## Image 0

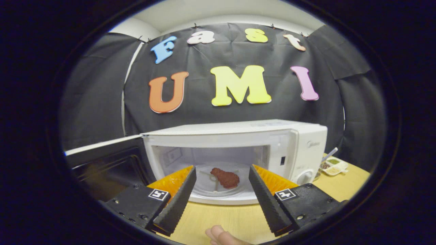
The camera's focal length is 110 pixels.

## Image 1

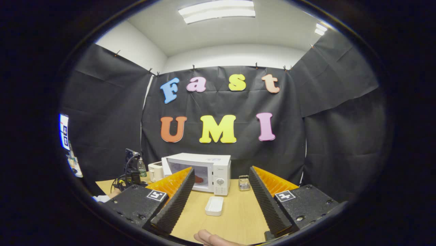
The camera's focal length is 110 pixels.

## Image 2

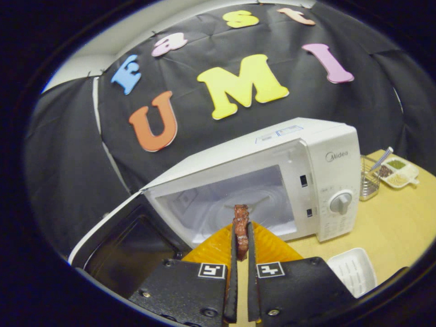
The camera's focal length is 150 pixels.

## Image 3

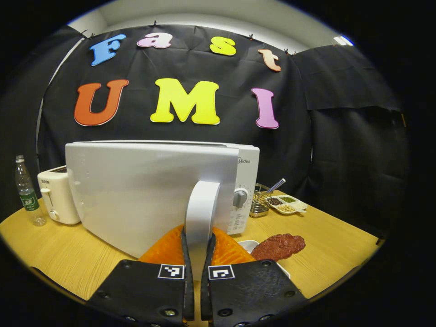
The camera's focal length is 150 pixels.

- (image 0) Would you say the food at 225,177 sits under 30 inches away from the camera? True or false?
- True
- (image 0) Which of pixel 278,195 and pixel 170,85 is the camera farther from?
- Pixel 170,85
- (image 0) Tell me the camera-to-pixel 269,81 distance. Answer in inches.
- About 22.9 inches
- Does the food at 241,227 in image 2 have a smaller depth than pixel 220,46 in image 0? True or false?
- True
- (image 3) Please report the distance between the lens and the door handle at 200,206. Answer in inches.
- About 4.1 inches
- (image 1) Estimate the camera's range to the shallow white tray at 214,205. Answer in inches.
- About 14.8 inches
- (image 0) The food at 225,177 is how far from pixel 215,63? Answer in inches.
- About 29.4 inches
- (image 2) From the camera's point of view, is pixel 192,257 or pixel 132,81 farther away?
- Pixel 132,81
